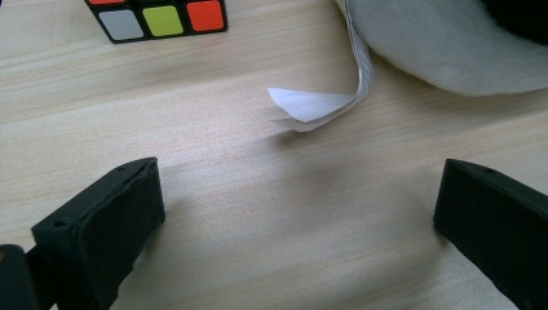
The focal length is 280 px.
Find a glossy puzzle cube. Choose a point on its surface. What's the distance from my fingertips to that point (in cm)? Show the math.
Where the fingertips would meet: at (297, 173), depth ≈ 11.4 cm
Glossy puzzle cube: at (133, 20), depth ≈ 12.2 cm
Ahead = object depth - fingertip depth = 12.2 - 11.4 = 0.8 cm
Right of the fingertips ≈ -7.1 cm
Down from the fingertips ≈ -6.7 cm
Straight-line distance = √(ahead² + right² + down²) = √(0.8² + (-7.1)² + (-6.7)²) = 9.8 cm
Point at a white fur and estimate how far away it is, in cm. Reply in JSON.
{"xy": [438, 36], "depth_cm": 8.1}
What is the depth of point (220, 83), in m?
0.123
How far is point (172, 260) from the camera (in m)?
0.091
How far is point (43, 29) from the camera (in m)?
0.138
